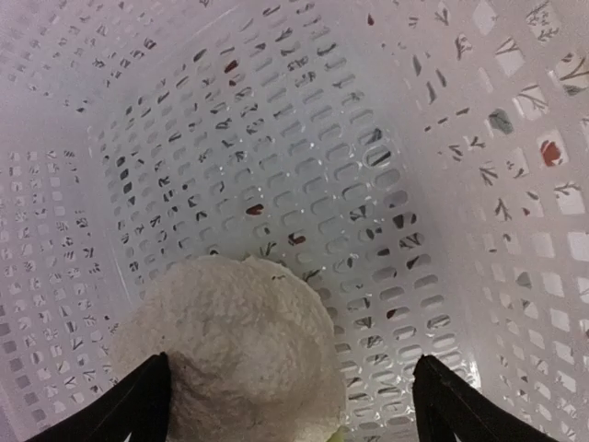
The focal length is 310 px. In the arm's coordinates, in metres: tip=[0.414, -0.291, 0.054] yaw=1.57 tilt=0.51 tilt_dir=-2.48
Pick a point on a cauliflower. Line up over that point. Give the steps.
Cauliflower: at (244, 354)
Going straight down, the gripper lands at: (301, 363)
Gap right in the image ~ -0.016 m
Gap up in the image ~ 0.006 m
Image right, in the arm's axes = (cos(yaw), sin(yaw)) = (cos(1.57), sin(1.57)) = (0.001, 1.000)
Image up, in the arm's axes = (-sin(yaw), cos(yaw)) = (-1.000, 0.001)
Move = gap right * image right + gap up * image up = -0.016 * (0.001, 1.000) + 0.006 * (-1.000, 0.001) = (-0.006, -0.016) m
Target = tip + move = (0.414, -0.291) + (-0.006, -0.016) = (0.408, -0.307) m
Distance to move = sqrt((-0.006)**2 + (-0.016)**2) = 0.017 m
Lined up before moving (within 0.02 m)? 0.017 < 0.02, so yes
